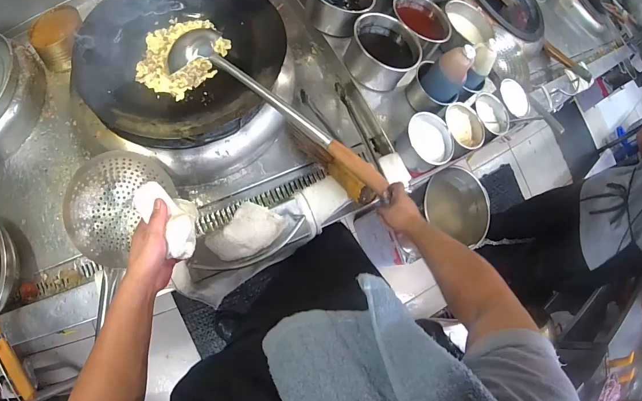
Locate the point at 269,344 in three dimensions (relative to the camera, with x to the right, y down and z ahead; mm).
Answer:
(-48, 150, 343)

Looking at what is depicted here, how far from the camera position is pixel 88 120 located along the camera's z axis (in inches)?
24.52

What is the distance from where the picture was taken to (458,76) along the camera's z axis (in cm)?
76.0

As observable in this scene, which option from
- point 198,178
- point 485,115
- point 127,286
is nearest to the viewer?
point 127,286

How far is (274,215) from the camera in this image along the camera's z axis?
2.227ft

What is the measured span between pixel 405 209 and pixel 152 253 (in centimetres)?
42.6

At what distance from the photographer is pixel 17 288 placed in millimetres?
590

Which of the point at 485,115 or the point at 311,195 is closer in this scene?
the point at 311,195

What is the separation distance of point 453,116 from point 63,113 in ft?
3.24

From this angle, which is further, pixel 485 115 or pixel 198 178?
pixel 485 115

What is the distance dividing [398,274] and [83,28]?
1513mm

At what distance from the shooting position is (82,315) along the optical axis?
575 millimetres

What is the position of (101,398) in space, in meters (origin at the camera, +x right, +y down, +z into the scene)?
(-0.250, 0.251, 0.319)

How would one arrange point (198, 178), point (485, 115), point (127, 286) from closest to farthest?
point (127, 286) < point (198, 178) < point (485, 115)

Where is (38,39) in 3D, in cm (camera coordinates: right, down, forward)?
(-70.4, -43.5, 62.5)

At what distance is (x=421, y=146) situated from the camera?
0.76 metres

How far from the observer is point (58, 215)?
649mm

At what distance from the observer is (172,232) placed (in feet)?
1.48

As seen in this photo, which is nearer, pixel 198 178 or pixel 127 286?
pixel 127 286

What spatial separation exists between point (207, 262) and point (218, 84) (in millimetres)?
378

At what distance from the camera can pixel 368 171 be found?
0.57m

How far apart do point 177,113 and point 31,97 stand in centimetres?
42.3

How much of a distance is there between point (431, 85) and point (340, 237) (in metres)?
0.43
